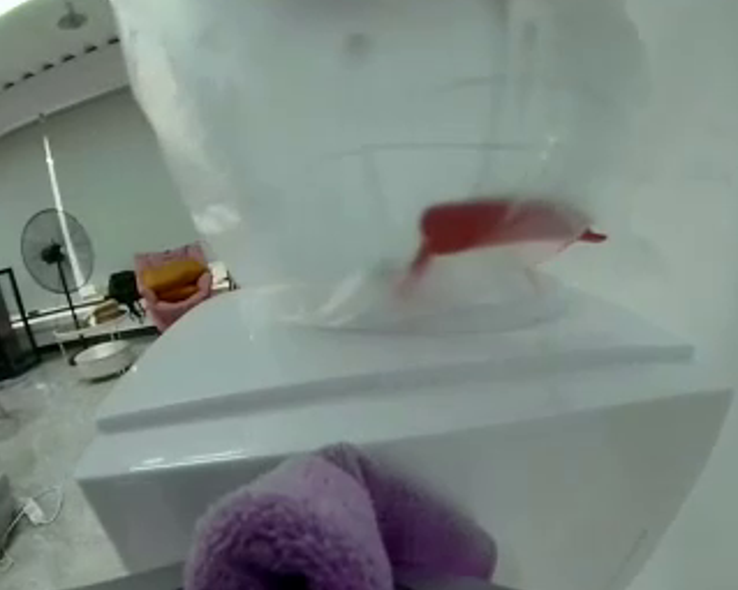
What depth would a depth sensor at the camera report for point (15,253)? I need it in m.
2.71 meters
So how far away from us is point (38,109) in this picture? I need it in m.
2.48 meters
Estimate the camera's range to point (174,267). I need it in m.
2.69 meters
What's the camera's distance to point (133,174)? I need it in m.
2.95 meters
